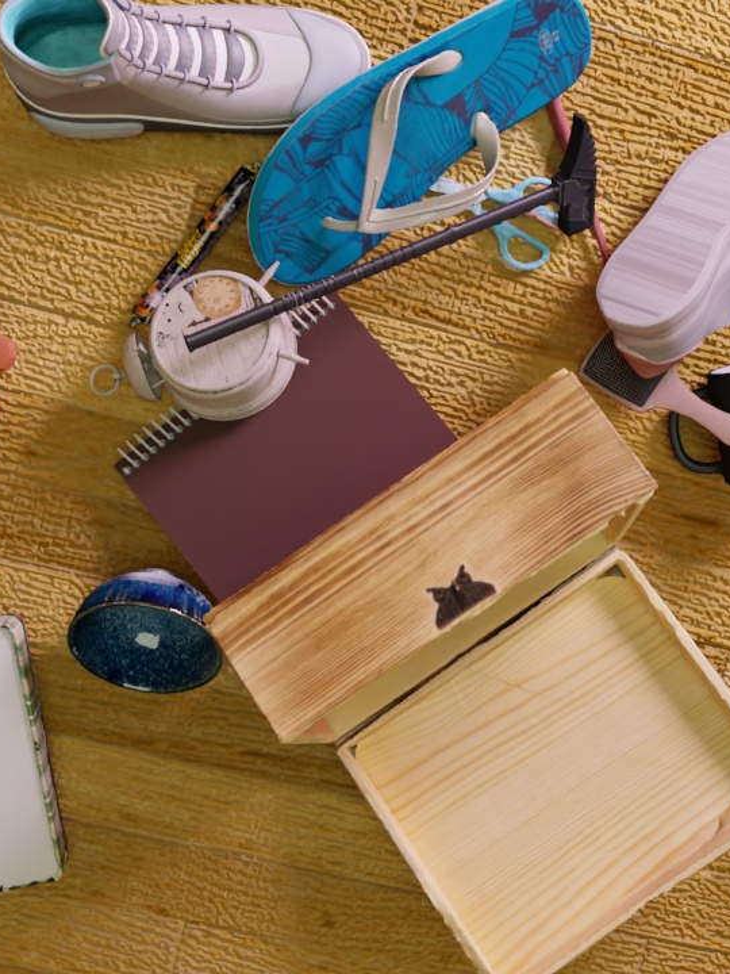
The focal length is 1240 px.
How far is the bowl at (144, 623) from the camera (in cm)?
91.3
